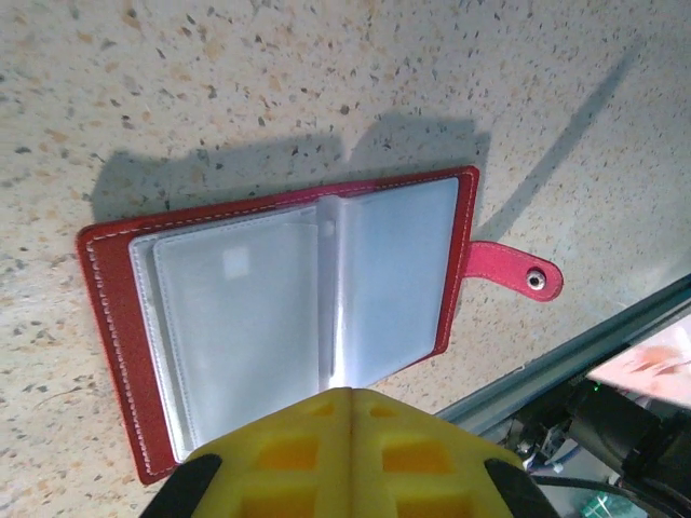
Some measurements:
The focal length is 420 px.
The actual distance between point (217, 365) and point (207, 46) is close to 10 cm.
A straight line from point (9, 222) to point (411, 130) would be 13 cm long.
Point (9, 222) appears at a camera distance of 10 cm.
From the lens, point (217, 365) is about 15 cm away.
